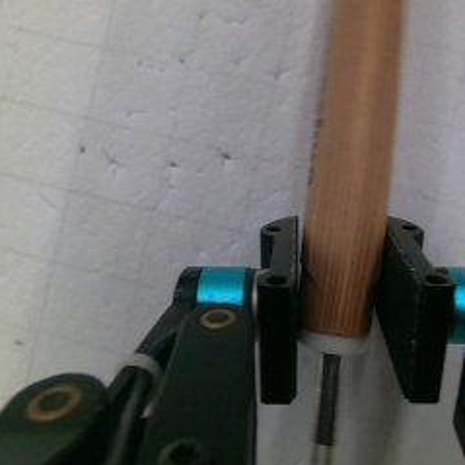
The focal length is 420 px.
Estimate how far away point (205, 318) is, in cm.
6.7
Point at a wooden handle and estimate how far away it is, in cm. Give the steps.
Pixel: (345, 228)
Endpoints: (315, 163), (390, 170)
Size in pixels = sqrt((390 - 315)^2 + (170 - 163)^2) = 75 px
Actual size: about 1.6 cm
Depth = focal length * actual size / size in pixels = 420 * 1.6 / 75 = 9.0 cm
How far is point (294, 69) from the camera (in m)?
0.111
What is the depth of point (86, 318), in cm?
11.3
